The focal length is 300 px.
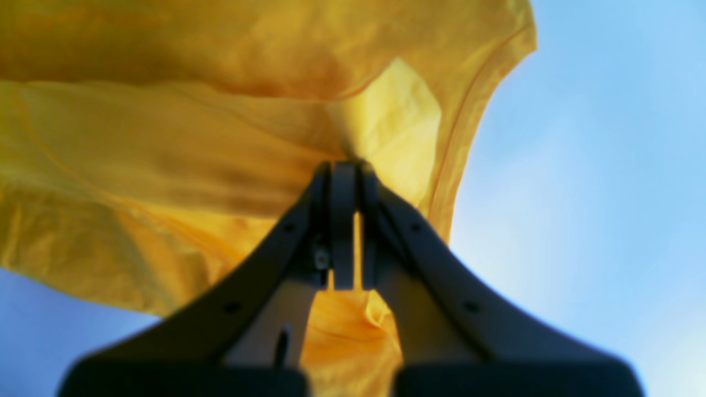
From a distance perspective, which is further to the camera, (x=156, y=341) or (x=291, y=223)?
(x=291, y=223)

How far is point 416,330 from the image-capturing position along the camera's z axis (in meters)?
0.074

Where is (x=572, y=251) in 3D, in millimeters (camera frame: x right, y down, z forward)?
(168, 40, 231)

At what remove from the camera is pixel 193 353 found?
0.157 ft

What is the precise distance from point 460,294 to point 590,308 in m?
0.251

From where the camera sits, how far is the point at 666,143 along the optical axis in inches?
8.82

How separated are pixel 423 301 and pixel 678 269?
11.89 inches

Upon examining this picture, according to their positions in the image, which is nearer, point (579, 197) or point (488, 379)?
point (488, 379)

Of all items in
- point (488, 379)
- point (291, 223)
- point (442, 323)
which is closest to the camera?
point (488, 379)

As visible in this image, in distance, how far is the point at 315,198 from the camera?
9.8 cm

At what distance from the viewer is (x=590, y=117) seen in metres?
0.220

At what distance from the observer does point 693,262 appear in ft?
0.782

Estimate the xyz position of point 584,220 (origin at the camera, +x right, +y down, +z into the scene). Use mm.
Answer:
(177, 17, 230)

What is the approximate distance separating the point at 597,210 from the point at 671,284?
9.2cm

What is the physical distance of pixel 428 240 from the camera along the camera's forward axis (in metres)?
0.079

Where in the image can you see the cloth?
[220, 137]

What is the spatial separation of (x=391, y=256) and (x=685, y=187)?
0.948ft

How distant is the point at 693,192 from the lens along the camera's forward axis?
23.2cm
